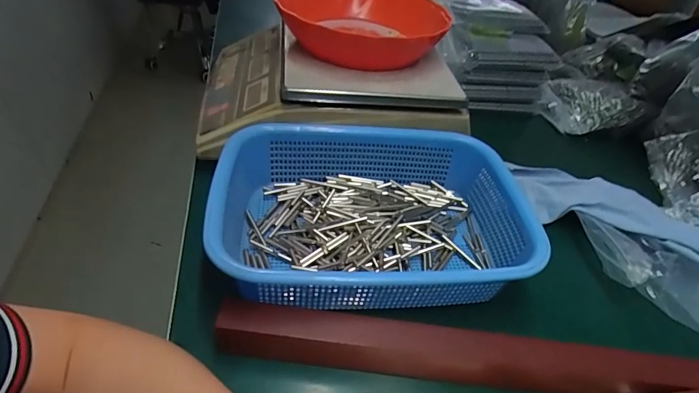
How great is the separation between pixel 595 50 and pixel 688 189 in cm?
37.8

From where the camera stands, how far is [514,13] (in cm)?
63.6

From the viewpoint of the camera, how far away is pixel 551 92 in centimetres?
64.3

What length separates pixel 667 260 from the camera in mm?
380

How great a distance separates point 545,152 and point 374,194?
399mm

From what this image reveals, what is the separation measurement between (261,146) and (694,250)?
1.554 ft

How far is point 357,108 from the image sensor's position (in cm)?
42.2

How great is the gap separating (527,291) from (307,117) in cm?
31.4

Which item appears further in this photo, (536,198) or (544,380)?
(536,198)

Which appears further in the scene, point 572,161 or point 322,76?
point 572,161

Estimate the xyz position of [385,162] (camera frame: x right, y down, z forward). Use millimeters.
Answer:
(42, -39, 453)

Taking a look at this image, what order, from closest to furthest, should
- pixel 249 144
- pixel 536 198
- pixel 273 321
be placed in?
pixel 273 321 < pixel 249 144 < pixel 536 198

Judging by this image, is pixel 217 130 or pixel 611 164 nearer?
pixel 217 130

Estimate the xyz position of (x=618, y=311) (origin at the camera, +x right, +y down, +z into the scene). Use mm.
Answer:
(281, 120, 392)

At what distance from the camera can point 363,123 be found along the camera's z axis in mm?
431

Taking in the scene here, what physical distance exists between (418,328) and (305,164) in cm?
23.1

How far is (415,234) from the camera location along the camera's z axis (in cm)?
40.7

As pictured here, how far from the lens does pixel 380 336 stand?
28.3 centimetres

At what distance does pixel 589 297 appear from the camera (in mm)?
407

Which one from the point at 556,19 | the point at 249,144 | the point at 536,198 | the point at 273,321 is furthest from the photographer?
the point at 556,19

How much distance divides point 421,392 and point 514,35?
54.8 cm

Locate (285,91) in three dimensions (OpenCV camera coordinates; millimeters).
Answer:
(-64, -104, 400)

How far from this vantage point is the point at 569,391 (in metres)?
0.30
